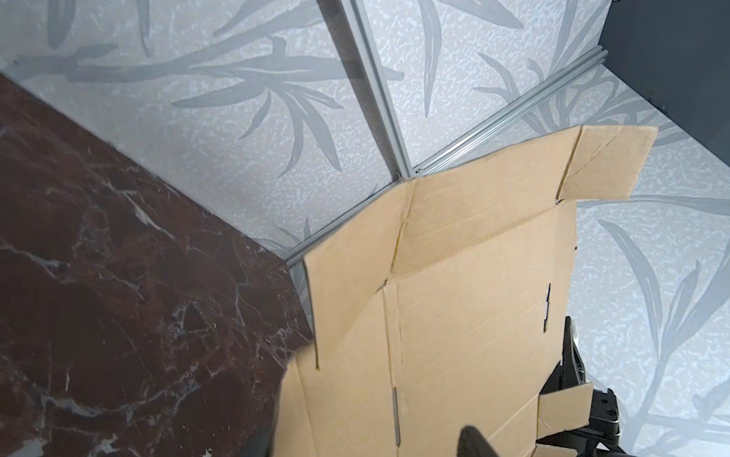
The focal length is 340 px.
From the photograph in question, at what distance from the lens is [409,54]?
647mm

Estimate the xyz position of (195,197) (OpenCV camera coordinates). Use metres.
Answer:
(-0.306, -0.051, 0.620)

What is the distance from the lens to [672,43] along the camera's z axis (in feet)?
2.38

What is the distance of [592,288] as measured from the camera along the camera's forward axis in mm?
695

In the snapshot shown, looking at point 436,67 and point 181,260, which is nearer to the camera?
point 181,260

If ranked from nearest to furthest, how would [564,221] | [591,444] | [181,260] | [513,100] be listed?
[564,221]
[591,444]
[181,260]
[513,100]

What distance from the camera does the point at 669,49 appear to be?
2.406ft

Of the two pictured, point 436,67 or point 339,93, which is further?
point 436,67

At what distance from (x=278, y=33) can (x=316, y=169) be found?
27.6 cm

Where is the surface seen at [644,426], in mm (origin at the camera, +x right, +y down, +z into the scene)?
(500, 331, 583)

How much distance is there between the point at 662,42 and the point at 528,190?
0.85 meters

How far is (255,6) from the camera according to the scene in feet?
1.58

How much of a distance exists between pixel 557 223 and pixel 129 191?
50.1 cm

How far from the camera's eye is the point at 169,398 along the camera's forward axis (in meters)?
0.34

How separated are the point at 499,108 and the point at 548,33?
0.568 feet

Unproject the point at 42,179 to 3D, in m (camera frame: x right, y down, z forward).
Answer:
(-0.323, -0.045, 0.344)

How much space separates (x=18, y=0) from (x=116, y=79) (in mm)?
104

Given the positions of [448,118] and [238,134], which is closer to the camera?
[238,134]

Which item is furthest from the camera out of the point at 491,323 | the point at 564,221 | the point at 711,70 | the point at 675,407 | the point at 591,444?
the point at 711,70

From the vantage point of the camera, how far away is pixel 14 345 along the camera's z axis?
24.2 centimetres

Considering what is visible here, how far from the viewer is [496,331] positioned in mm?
211

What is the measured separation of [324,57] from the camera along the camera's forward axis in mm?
579

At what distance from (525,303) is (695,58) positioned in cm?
80.9
